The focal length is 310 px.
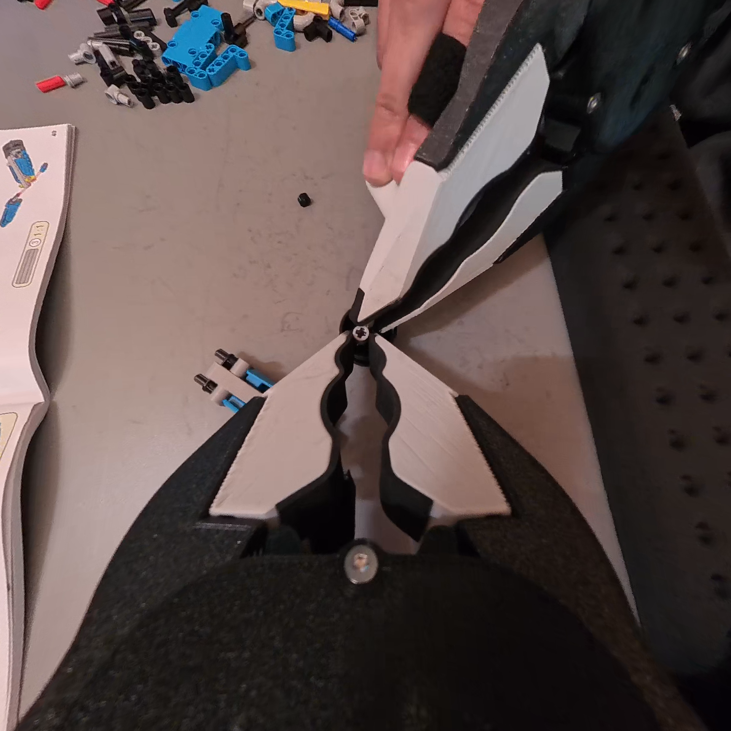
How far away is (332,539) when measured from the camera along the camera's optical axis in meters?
0.154

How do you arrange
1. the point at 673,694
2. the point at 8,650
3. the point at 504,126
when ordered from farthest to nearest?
the point at 8,650
the point at 504,126
the point at 673,694

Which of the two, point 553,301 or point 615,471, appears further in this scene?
point 553,301

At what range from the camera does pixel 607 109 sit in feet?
0.363

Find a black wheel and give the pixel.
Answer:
[361, 358]

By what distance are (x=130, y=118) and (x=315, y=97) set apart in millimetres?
127

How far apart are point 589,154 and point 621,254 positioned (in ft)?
0.249

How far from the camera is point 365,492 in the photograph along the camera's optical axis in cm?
16.0

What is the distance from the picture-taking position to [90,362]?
0.169m

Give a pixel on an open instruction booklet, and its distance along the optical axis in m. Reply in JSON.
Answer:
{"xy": [23, 276], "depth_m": 0.169}

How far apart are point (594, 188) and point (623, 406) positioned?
0.131 metres

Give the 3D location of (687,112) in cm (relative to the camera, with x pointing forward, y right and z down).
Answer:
(22.1, 23.2, -18.3)

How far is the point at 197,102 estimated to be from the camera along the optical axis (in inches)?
8.42

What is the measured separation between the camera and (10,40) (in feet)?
0.719

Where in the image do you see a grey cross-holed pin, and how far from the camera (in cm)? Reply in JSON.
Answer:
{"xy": [361, 332], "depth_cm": 14.2}

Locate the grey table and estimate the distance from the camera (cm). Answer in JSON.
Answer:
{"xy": [198, 257], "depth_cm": 18.7}

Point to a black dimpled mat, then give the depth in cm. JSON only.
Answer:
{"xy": [652, 356], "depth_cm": 16.3}

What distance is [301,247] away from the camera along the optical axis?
19.1cm

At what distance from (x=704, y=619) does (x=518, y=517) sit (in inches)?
6.31

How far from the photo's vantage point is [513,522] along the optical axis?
2.44 inches

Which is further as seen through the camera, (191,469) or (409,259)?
(409,259)

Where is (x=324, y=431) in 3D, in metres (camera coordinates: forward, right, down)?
(0.082, -0.011, 0.018)
